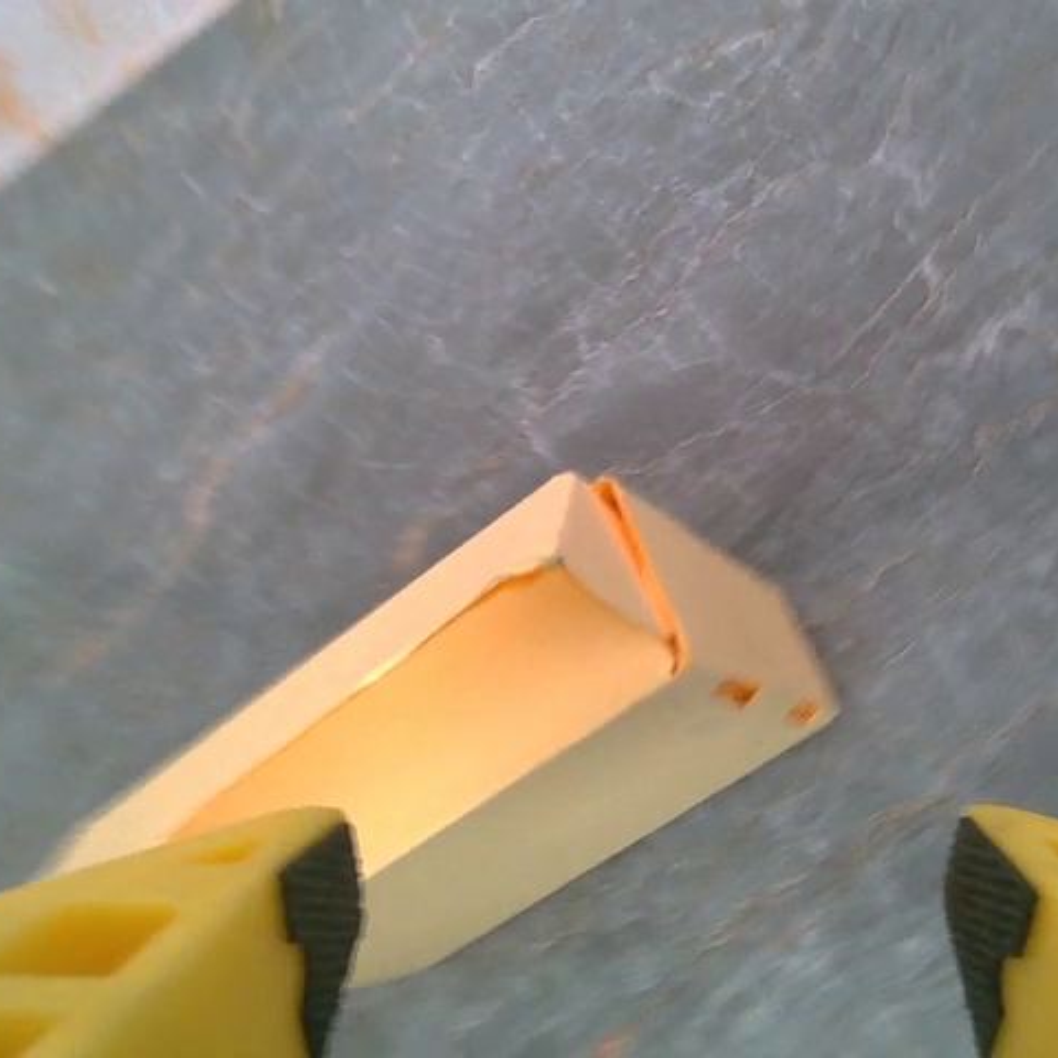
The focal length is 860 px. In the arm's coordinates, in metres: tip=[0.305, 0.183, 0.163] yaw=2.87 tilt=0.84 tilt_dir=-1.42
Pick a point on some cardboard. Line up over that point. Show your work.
Cardboard: at (587, 671)
Where the gripper would land: (888, 805)
Offset right in the image ≈ -0.032 m
Offset up in the image ≈ 0.024 m
Image right, in the arm's axes = (cos(yaw), sin(yaw)) = (cos(2.87), sin(2.87)) = (-0.963, 0.268)
Image up, in the arm's axes = (-sin(yaw), cos(yaw)) = (-0.268, -0.963)
Move = offset right · image right + offset up · image up = -0.032 · (-0.963, 0.268) + 0.024 · (-0.268, -0.963) = (0.024, -0.032) m
New position = tip + move = (0.305, 0.183) + (0.024, -0.032) = (0.329, 0.151) m
Length of the move = √(0.024² + (-0.032)²) = 0.040 m
Lined up before moving (within 0.02 m)? 0.040 ≥ 0.02, so no
